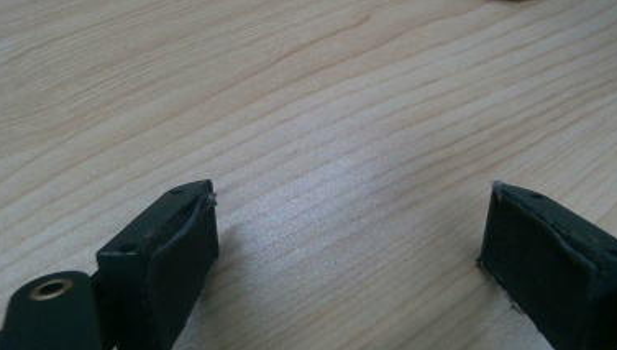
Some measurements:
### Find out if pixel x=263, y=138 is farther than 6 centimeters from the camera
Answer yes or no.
yes

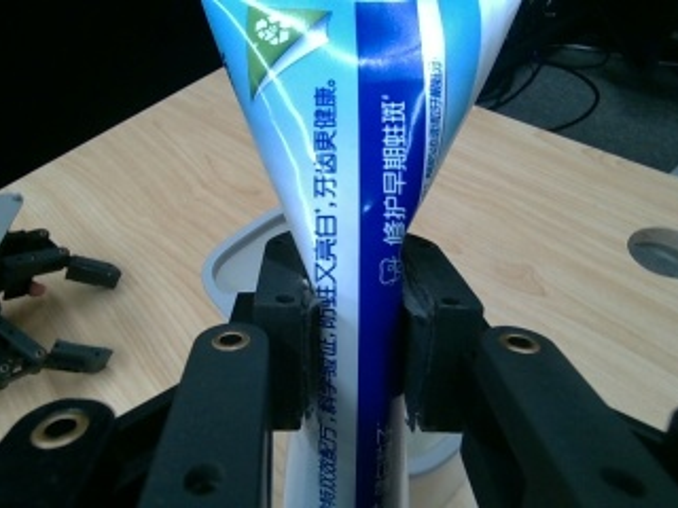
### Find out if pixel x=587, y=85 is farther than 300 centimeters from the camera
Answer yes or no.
no

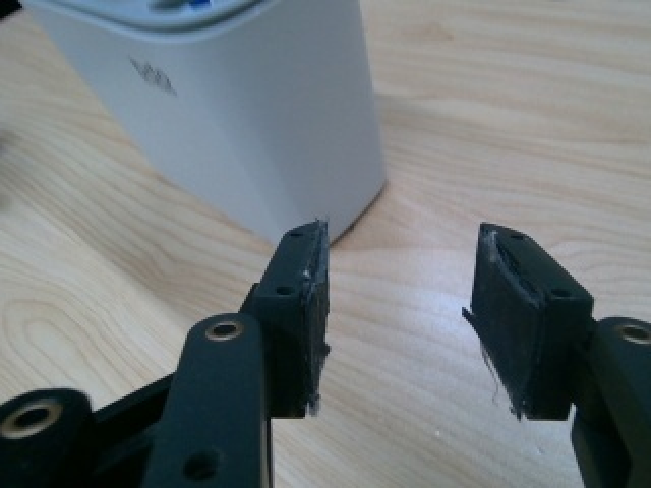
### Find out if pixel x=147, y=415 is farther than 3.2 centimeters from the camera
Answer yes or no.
yes

